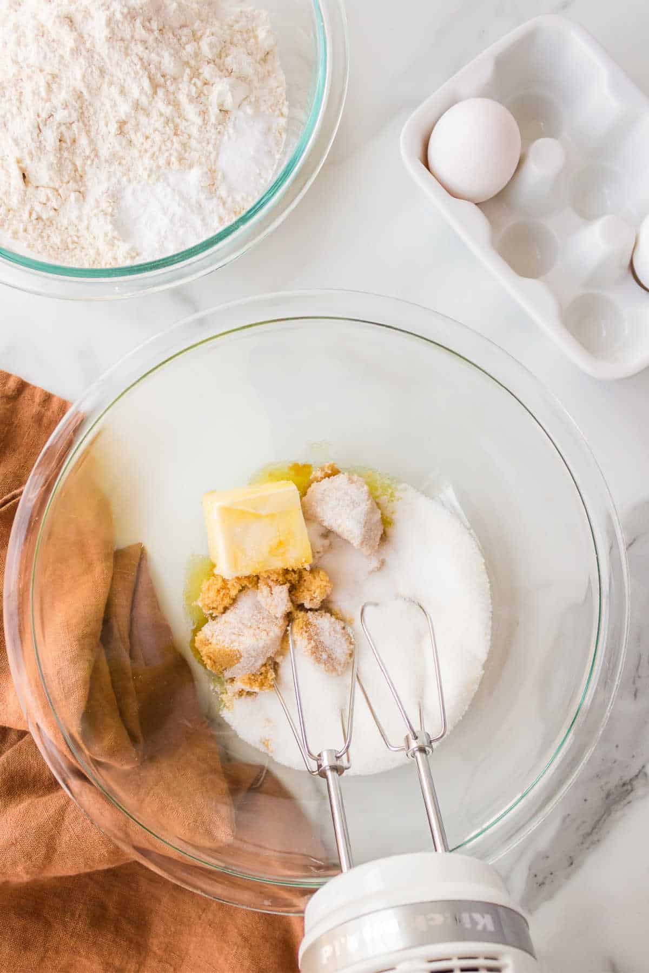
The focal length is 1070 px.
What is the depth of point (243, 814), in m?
0.562
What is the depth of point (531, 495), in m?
0.585
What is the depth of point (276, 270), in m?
0.599
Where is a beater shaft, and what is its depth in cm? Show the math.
Pixel: (415, 737)
Edge pixels: (373, 602), (440, 850)
Size in pixels = √((440 - 373)² + (850 - 602)²) = 257 px
True size ≈ 12.2 cm
Depth = focal length × true size / size in pixels = 1070 × 12.2 / 257 = 50.8 cm
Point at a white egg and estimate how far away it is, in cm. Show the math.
Pixel: (475, 149)
Edge pixels: (460, 199), (489, 98)
Size in pixels = √((489 - 460)² + (199 - 98)²) = 105 px
True size ≈ 5.4 cm
Depth = focal length × true size / size in pixels = 1070 × 5.4 / 105 = 55.0 cm
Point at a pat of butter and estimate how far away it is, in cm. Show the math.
Pixel: (256, 528)
Edge pixels: (207, 528), (305, 530)
Size in pixels = √((305 - 207)² + (530 - 528)²) = 98 px
True size ≈ 5.0 cm
Depth = focal length × true size / size in pixels = 1070 × 5.0 / 98 = 54.6 cm
